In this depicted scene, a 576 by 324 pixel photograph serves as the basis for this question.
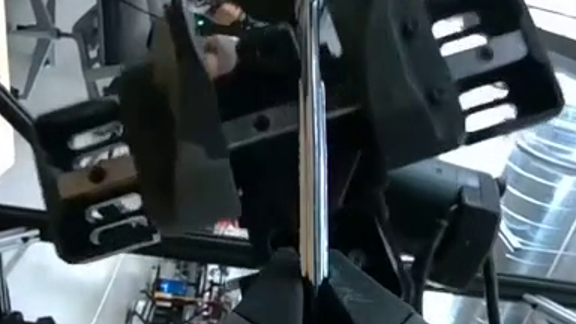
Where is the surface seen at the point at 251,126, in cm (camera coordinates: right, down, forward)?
(-1.4, -1.3, 17.7)

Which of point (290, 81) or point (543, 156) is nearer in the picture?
point (290, 81)

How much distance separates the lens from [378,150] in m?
0.168

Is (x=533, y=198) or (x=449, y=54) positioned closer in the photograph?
(x=449, y=54)

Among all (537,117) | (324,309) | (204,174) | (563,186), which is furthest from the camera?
(563,186)

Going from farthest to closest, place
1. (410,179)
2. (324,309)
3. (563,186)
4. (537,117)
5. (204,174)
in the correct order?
(563,186)
(410,179)
(537,117)
(204,174)
(324,309)

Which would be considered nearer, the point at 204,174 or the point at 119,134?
the point at 204,174

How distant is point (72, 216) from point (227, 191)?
66 mm

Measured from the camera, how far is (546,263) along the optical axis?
8.702 feet

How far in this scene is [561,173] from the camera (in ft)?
8.670

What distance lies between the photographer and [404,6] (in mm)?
168

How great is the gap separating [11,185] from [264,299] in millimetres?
759

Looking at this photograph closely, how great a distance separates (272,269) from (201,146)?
0.218ft

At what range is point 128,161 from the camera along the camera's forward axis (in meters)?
0.179

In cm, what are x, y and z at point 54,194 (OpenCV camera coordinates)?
(-8.7, 1.2, 17.7)

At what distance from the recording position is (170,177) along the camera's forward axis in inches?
6.08

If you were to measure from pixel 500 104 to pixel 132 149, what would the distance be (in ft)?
0.442

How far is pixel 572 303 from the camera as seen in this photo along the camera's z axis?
73.1 cm

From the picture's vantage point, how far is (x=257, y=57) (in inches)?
7.42

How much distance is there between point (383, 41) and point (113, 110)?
100mm

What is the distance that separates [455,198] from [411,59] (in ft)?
0.350

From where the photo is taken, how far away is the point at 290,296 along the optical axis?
8.0 cm

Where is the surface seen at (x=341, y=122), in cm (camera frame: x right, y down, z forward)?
(1.8, -1.4, 17.2)
